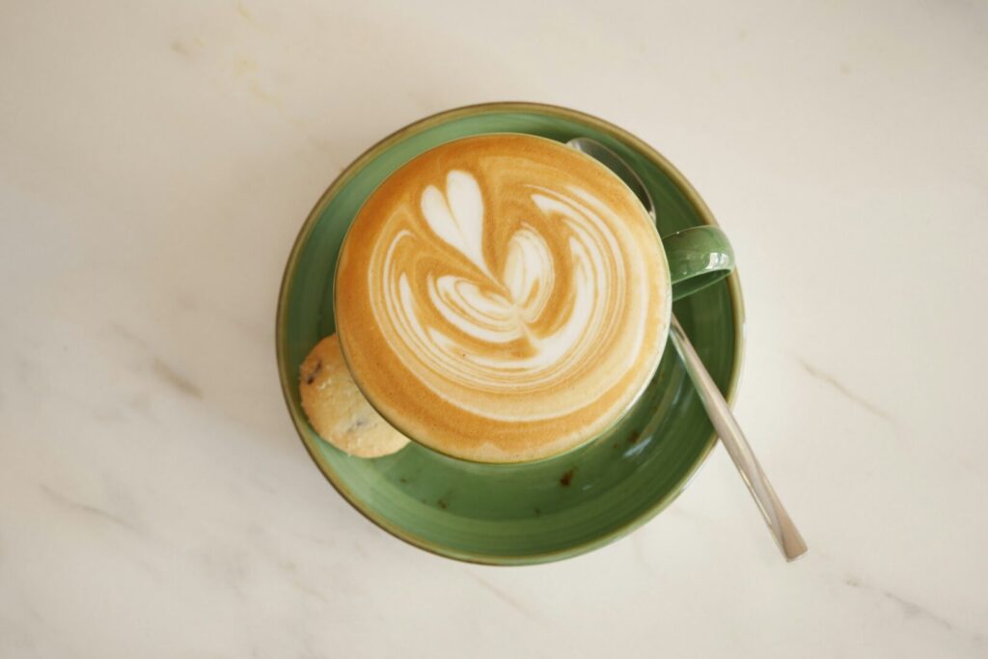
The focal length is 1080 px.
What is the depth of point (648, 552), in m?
0.384
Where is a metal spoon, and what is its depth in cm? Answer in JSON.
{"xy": [708, 386], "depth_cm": 34.9}
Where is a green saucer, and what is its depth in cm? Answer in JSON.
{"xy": [513, 490], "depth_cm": 36.4}
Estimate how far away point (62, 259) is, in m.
0.393
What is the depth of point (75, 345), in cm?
39.1
